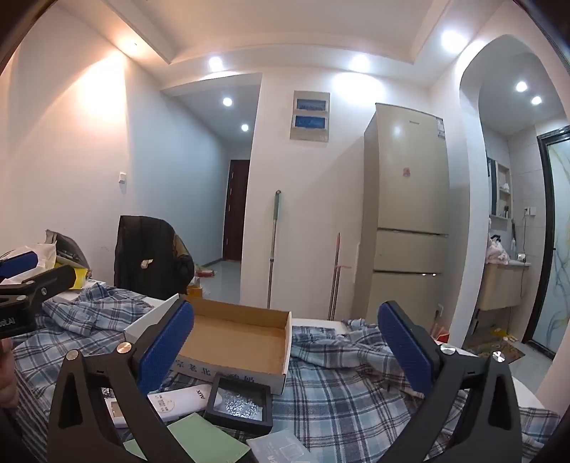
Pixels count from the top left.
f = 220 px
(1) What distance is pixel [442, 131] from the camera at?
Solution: 105.4 cm.
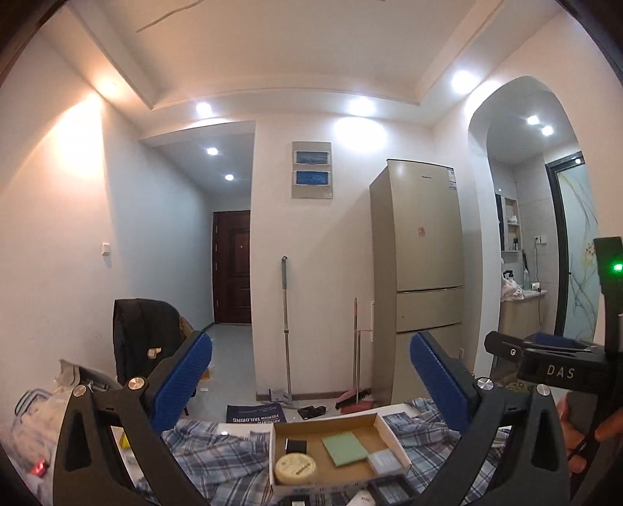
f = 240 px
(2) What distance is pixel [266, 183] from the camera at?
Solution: 178.7 cm.
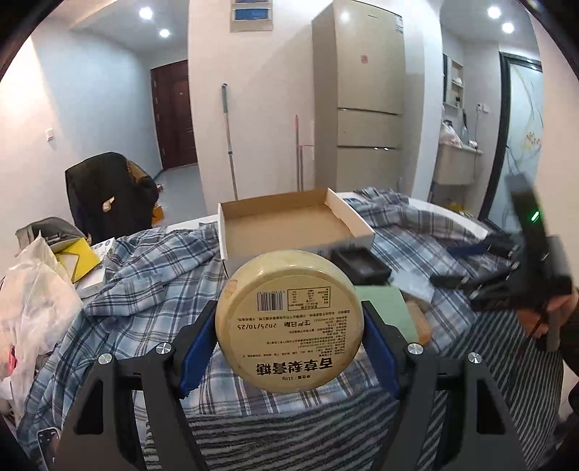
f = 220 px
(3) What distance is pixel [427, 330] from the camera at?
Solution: 20.7 cm.
